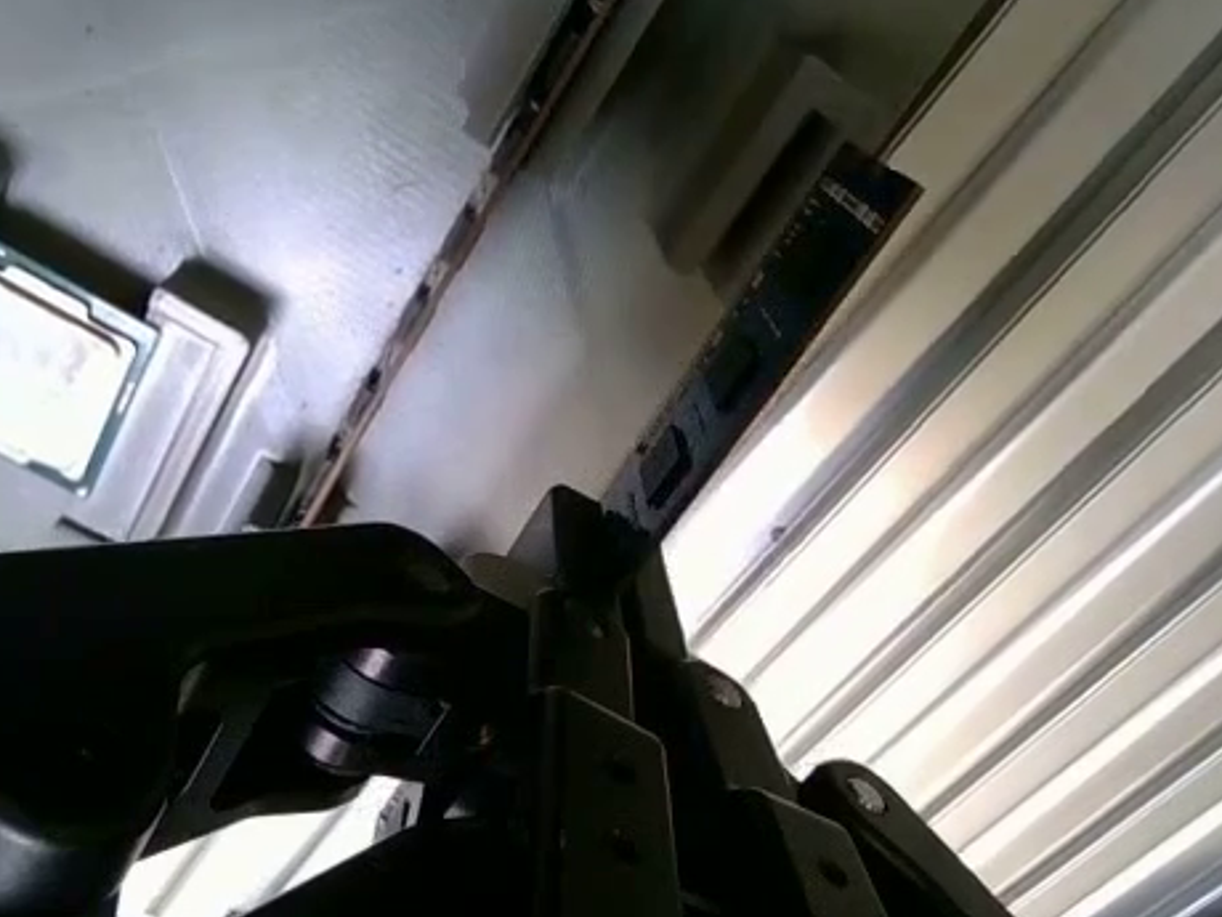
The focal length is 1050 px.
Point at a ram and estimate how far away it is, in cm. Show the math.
Position in the image: (763, 306)
Endpoints: (628, 515), (884, 165)
Size in pixels = sqrt((884 - 628)^2 + (515 - 165)^2) = 434 px
Real size: about 5.2 cm
Depth = focal length * real size / size in pixels = 1050 * 5.2 / 434 = 12.6 cm
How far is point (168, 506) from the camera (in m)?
0.196
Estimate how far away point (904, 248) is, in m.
0.186
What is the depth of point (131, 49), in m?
0.163
